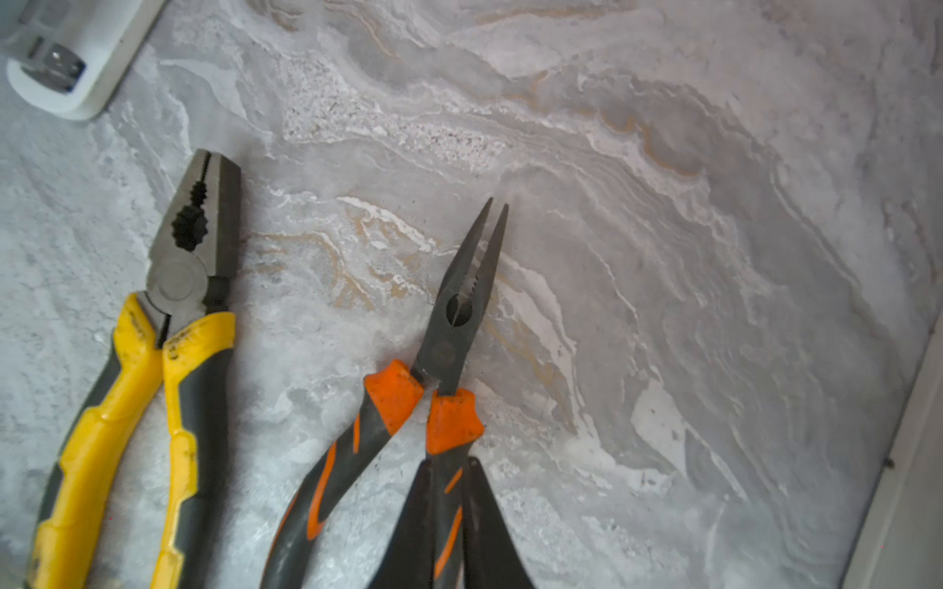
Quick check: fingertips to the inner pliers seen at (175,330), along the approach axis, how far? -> 3.2 centimetres.
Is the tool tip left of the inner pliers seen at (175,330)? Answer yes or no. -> No.
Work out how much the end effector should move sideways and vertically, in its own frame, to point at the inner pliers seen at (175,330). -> Left by 9.7 centimetres, then up by 2.6 centimetres.
